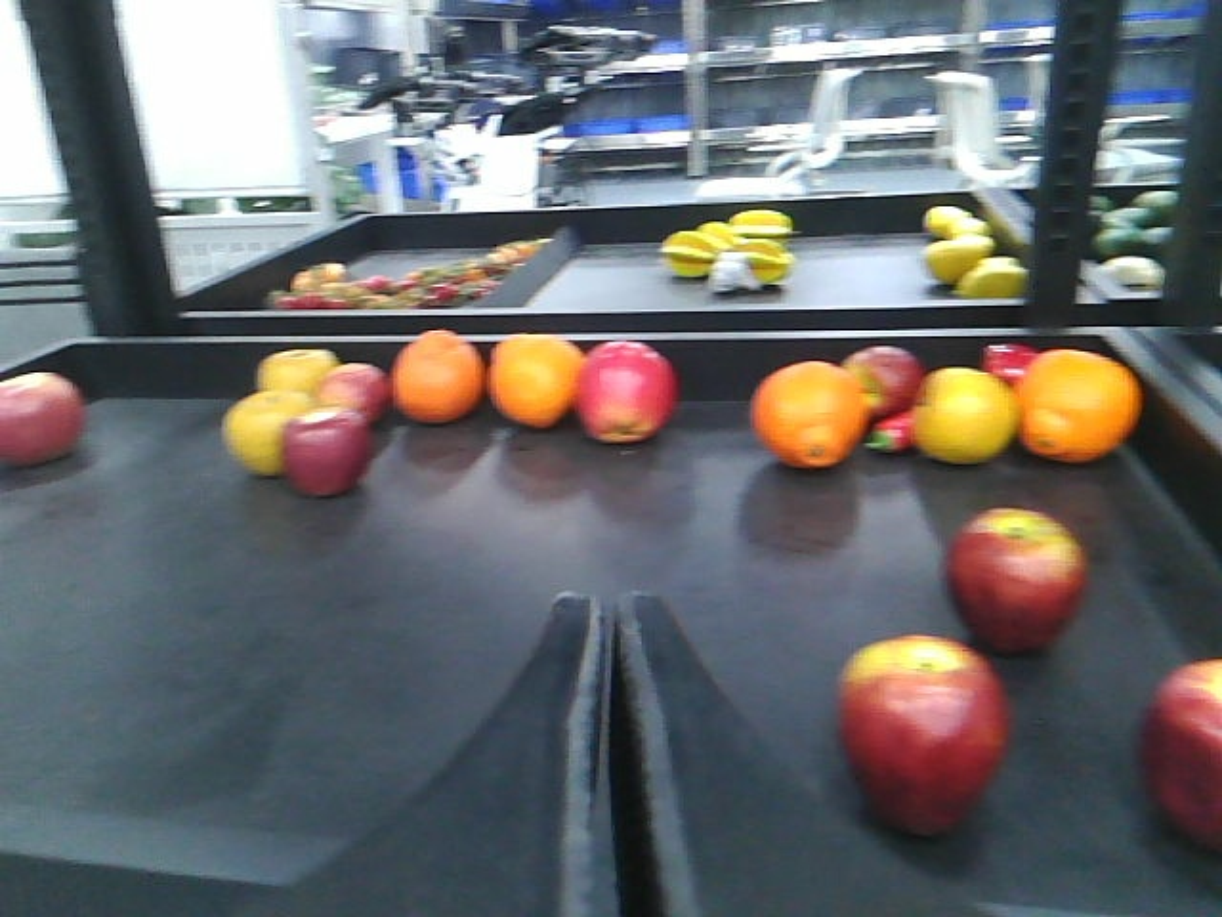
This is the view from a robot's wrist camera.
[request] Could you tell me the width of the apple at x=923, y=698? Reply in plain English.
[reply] About 7.1cm, judging by the image.
